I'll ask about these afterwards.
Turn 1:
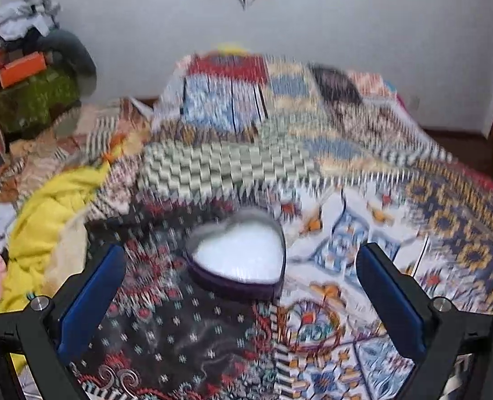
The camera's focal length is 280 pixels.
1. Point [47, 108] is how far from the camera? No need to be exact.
Approx. 115 cm
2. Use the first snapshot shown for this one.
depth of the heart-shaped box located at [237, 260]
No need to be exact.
Approx. 26 cm
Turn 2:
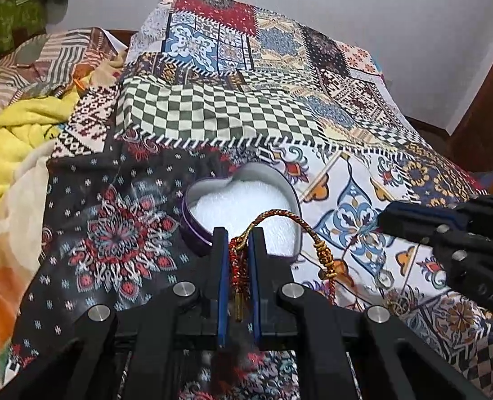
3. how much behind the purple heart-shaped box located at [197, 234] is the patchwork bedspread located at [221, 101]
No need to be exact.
Approx. 13 cm
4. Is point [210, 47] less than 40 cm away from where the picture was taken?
No
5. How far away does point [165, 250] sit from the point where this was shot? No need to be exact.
Approx. 21 cm
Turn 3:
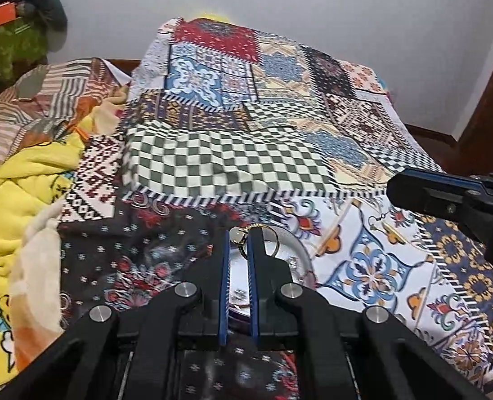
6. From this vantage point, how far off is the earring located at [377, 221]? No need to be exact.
Approx. 30 cm
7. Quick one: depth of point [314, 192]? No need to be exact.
Approx. 31 cm
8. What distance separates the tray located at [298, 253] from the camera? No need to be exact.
Approx. 24 cm
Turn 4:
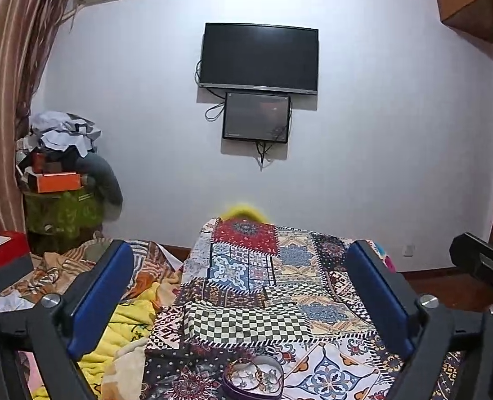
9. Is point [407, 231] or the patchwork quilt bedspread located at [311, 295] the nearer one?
The patchwork quilt bedspread located at [311, 295]
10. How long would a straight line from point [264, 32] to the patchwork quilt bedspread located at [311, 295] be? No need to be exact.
Approx. 150 cm
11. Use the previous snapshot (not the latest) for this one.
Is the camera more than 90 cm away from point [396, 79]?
Yes
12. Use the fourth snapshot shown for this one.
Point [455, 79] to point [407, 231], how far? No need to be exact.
Approx. 124 cm
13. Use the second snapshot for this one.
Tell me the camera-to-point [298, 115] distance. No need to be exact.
Approx. 35 cm
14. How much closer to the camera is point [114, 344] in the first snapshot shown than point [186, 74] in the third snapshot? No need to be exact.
33 cm
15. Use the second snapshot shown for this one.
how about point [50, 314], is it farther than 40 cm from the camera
No
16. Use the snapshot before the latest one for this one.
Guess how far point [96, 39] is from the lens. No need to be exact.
Approx. 121 cm
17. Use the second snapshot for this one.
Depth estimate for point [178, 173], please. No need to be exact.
Approx. 26 cm
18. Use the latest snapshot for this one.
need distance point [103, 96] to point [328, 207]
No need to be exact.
Approx. 173 cm
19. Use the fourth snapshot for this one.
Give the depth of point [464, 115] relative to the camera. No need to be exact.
Approx. 159 cm
